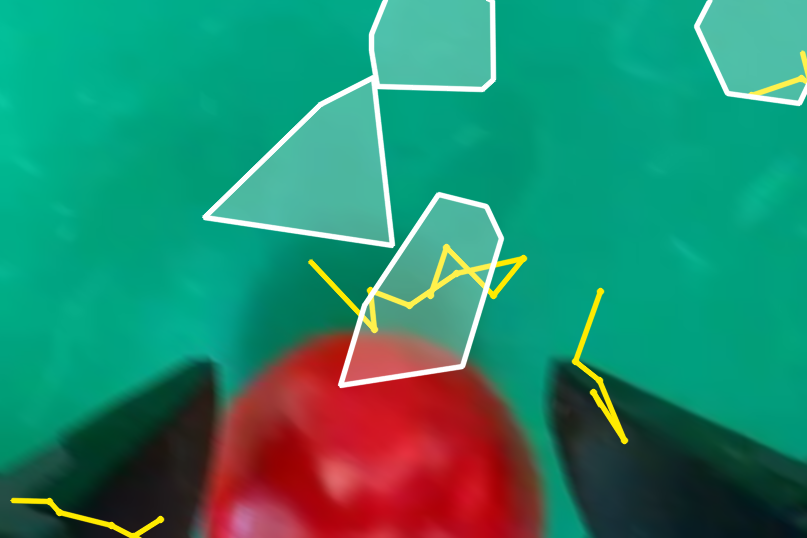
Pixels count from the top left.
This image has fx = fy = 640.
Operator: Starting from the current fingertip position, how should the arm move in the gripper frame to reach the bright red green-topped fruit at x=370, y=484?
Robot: 0.004 m to the left, 0.017 m down, 0.003 m back
